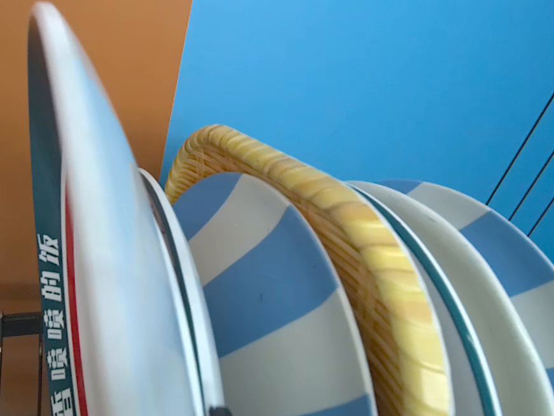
So how far away from us is the surface at (x=488, y=234) in this picture in centimeters?
21.7

Give the depth of the surface at (x=441, y=278) relative to the camera. Report lengths in centimeters.
16.4

Not the pixel distance, the real one: how far is the surface at (x=488, y=234) from the surface at (x=428, y=366) in centimeters?
11.4

Please report the distance between the lens and the surface at (x=507, y=85). Report lengths in centimeters.
40.0

